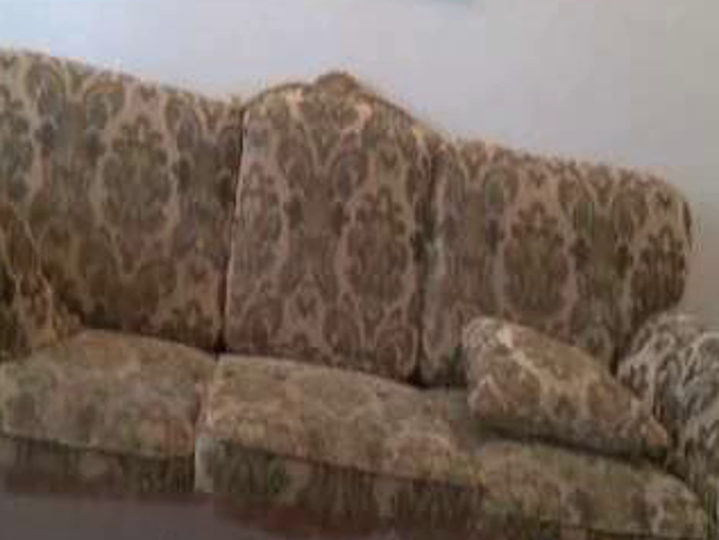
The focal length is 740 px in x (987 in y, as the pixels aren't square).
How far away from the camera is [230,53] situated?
2245 millimetres

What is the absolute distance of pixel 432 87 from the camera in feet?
7.674

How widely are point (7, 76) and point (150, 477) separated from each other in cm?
100.8

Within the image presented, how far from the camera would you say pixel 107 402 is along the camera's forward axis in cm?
141.1

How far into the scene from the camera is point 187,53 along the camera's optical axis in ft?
7.304

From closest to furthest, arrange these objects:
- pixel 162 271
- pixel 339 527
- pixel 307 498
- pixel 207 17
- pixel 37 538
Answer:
pixel 37 538
pixel 339 527
pixel 307 498
pixel 162 271
pixel 207 17

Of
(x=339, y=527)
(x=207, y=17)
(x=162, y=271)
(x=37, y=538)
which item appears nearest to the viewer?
(x=37, y=538)

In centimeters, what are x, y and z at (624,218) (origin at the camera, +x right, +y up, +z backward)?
(73.6, 10.5, -210.9)

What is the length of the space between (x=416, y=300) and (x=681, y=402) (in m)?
0.675

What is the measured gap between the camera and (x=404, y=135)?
2.083m

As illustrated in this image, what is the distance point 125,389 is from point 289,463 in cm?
36.3

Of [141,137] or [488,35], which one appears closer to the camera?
[141,137]

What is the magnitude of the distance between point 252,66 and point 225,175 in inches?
15.15

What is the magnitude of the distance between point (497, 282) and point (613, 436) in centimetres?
50.7

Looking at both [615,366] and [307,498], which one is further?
[615,366]

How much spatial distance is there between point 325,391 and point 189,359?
0.352 metres

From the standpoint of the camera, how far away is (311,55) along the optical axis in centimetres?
228.4

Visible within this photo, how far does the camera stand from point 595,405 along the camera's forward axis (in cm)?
166.0

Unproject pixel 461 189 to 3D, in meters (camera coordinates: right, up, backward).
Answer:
(0.281, 0.166, -2.079)

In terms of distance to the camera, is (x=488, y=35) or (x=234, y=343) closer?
(x=234, y=343)

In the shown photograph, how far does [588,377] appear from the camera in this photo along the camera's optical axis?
1712 mm

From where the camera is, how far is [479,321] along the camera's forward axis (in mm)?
1961

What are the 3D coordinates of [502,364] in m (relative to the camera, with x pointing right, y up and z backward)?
(0.329, -0.163, -1.724)
